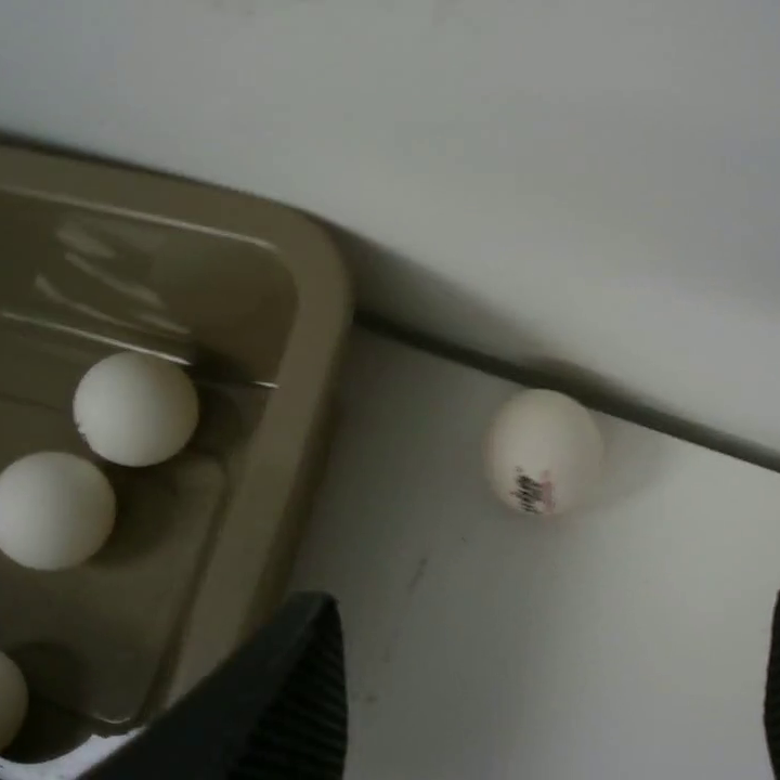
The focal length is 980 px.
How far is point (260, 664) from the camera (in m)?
0.10
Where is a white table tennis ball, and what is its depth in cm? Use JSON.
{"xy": [52, 505], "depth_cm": 32.9}
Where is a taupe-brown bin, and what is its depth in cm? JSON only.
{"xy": [14, 261], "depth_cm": 34.8}
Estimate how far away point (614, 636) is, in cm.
31.5
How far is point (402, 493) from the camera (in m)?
0.34
